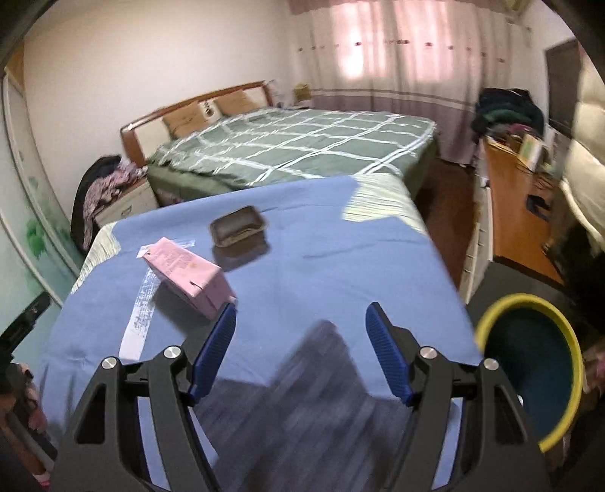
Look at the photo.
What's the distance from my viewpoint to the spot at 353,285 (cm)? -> around 23.4 cm
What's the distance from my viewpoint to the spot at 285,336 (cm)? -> around 20.1 cm
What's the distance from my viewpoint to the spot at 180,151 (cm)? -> around 165.7 cm
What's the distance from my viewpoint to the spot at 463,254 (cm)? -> around 130.5 cm
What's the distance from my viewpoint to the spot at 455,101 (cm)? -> around 178.7 cm
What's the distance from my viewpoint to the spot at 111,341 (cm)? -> around 20.5 cm
